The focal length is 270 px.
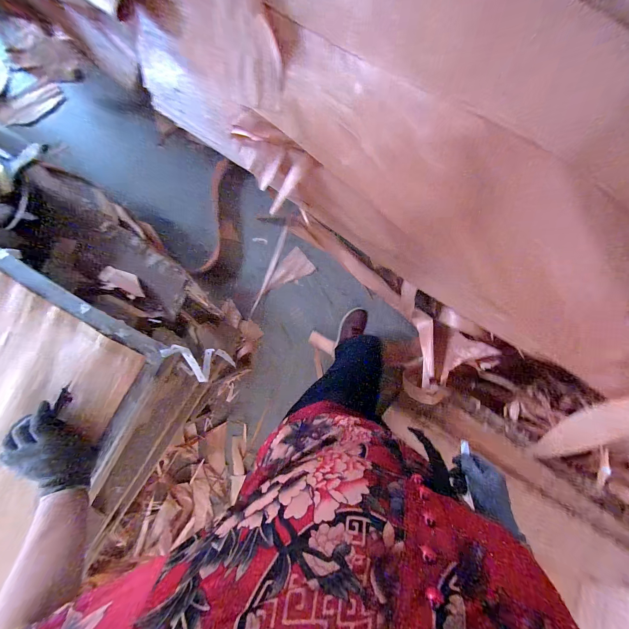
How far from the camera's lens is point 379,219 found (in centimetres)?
95.3

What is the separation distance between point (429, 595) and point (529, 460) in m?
0.955

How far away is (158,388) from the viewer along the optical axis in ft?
1.672

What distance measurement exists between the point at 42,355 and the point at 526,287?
1.176 metres

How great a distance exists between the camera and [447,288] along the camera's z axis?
0.977 m

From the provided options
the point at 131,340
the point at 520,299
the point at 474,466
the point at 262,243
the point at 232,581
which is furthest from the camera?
the point at 262,243

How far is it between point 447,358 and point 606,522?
2.014ft

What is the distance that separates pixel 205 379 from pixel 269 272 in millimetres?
723

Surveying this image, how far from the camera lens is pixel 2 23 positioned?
3.744ft

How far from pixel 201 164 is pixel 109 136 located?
511 mm

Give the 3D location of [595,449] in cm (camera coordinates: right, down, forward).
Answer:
(86.5, 41.5, 83.7)

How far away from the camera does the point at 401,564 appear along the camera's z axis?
18.1 centimetres

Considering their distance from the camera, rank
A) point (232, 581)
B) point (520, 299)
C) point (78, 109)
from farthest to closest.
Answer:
point (78, 109), point (520, 299), point (232, 581)

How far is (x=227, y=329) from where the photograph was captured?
3.894 ft

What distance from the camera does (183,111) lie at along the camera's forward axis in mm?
979

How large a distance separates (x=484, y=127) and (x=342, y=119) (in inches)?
15.08

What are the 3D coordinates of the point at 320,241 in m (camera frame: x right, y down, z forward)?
(0.025, -0.300, 1.121)

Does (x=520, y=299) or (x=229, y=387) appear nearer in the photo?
(x=520, y=299)

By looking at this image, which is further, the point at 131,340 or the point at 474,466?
the point at 474,466

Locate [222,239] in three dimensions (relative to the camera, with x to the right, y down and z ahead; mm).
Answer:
(-406, -331, 1192)

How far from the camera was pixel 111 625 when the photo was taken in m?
0.187

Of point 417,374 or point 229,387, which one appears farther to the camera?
point 229,387

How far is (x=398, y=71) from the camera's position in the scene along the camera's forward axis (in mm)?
691
